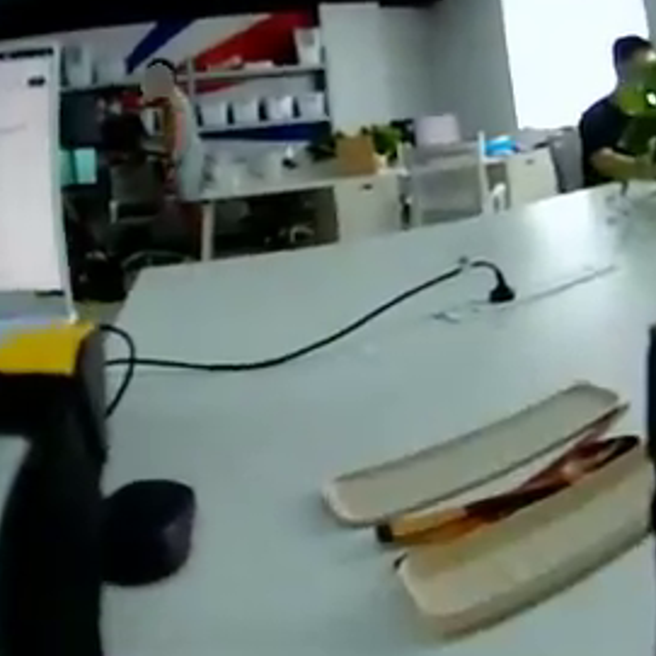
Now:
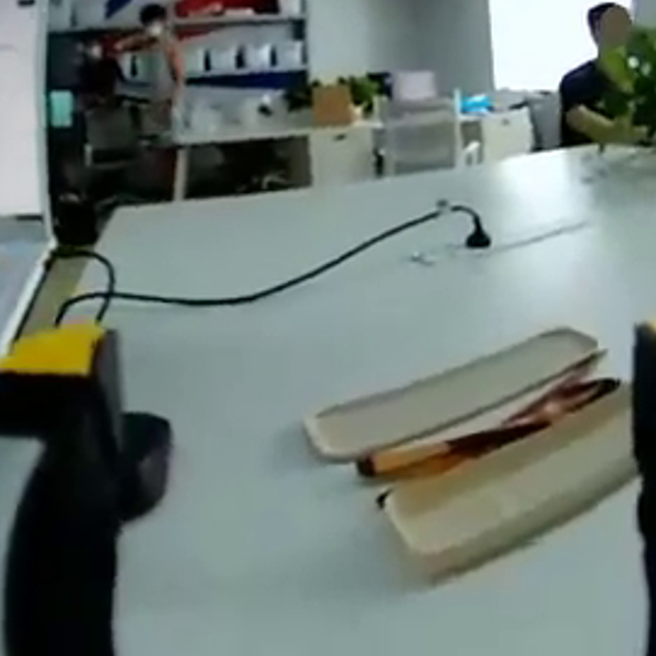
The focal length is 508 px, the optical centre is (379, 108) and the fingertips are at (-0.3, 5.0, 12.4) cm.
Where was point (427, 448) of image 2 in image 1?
[445, 512]
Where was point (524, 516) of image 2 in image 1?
[537, 579]
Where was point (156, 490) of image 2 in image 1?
[180, 553]
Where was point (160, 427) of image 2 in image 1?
[185, 494]
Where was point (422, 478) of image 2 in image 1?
[439, 542]
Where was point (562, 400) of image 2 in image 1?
[581, 460]
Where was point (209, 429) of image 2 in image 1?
[231, 496]
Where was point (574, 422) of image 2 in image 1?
[592, 482]
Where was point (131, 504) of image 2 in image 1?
[158, 567]
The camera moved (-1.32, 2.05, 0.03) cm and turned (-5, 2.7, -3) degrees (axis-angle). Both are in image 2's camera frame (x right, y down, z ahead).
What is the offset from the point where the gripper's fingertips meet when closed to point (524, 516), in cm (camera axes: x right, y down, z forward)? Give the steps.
In image 1: (537, 579)
Lens distortion: too large to triangulate
Depth ≈ 19.5 cm
Right of the camera ≈ 7.6 cm
Down from the camera ≈ 21.6 cm
From the fingertips = (right, down, depth) - fingertips = (7.6, 21.6, 19.5) - (-0.3, 5.0, 12.4) = (7.9, 16.6, 7.1) cm
Is that point where the fingertips would close? no
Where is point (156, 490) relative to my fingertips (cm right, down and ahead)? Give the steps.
In image 1: (180, 553)
Lens distortion: too large to triangulate
Depth ≈ 20.9 cm
Right of the camera ≈ -12.9 cm
Down from the camera ≈ 22.0 cm
From the fingertips = (right, down, depth) - fingertips = (-12.9, 22.0, 20.9) - (-0.3, 5.0, 12.4) = (-12.6, 17.0, 8.5) cm
Is that point where the fingertips would close? no
